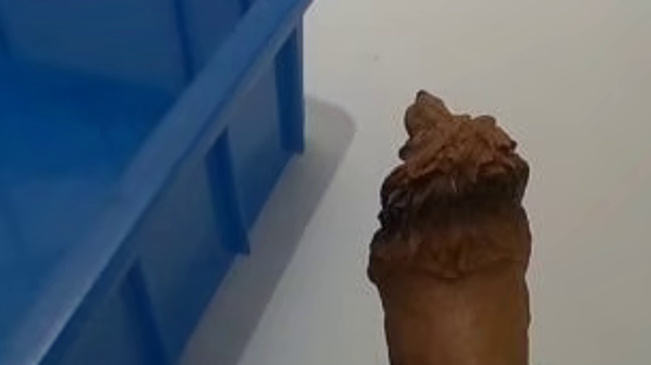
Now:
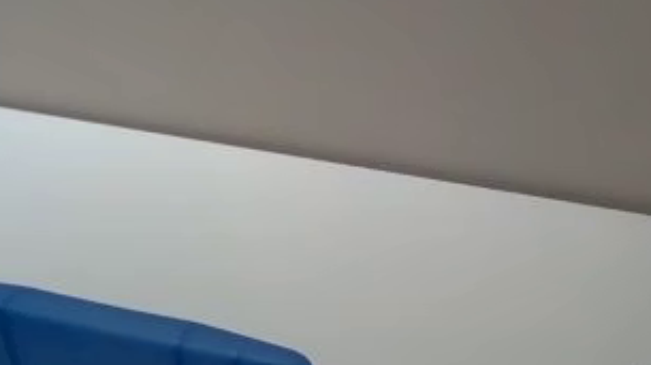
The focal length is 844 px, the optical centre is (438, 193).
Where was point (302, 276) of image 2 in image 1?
out of view
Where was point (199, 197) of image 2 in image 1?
out of view
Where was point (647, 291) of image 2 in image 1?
out of view
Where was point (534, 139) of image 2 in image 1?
out of view
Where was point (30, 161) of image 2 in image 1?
out of view
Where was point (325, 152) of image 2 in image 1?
out of view
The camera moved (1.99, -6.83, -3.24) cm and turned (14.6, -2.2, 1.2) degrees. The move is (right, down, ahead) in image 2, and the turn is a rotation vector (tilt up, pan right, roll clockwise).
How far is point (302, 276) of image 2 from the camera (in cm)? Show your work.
Match in image 1: out of view, so can't triangulate
Estimated depth: about 45.2 cm
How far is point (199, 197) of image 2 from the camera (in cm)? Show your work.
Match in image 1: out of view, so can't triangulate
Estimated depth: about 51.3 cm
